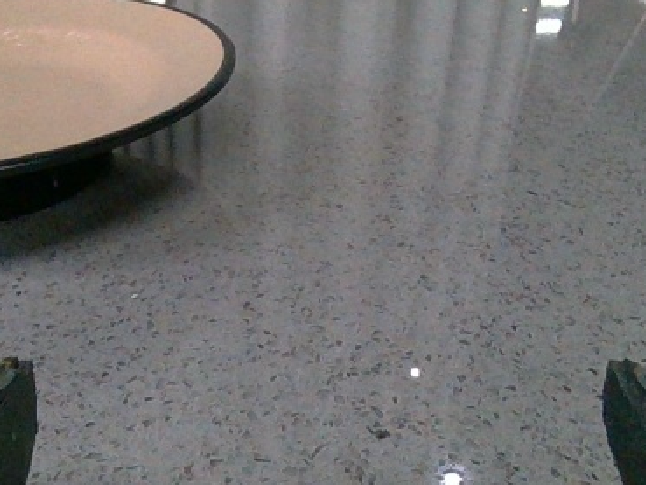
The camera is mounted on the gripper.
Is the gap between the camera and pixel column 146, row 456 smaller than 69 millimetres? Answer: No.
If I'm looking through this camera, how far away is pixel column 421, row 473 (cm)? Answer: 17.2 centimetres.
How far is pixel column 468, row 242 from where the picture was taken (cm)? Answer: 26.4 centimetres.
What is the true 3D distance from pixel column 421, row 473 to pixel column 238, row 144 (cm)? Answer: 19.6 centimetres.
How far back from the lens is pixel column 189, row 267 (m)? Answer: 0.238 metres.
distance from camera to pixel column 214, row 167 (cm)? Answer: 30.6 centimetres.
